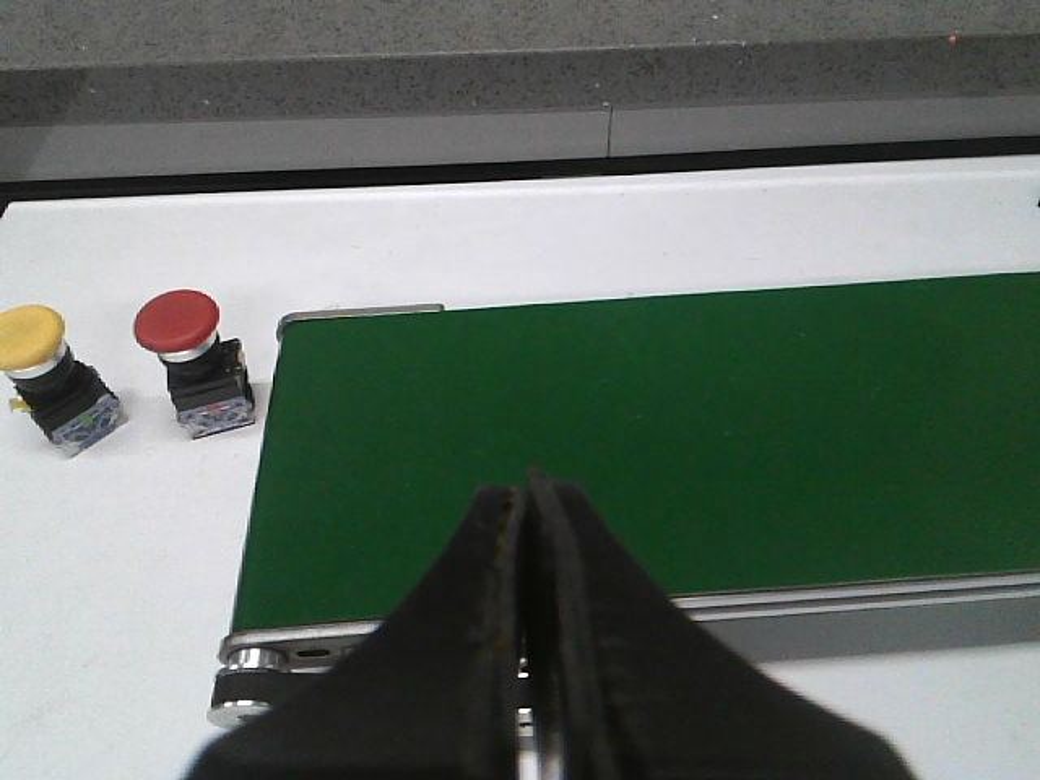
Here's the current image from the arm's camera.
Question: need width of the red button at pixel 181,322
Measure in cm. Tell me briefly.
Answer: 3.9 centimeters wide.

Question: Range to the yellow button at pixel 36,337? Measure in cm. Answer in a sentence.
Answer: I'd say 36.9 centimeters.

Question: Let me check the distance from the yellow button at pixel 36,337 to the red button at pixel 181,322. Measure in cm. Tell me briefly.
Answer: ~6.5 centimeters

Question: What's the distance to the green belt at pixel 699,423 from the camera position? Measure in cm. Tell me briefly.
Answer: Depth: 33.6 centimeters.

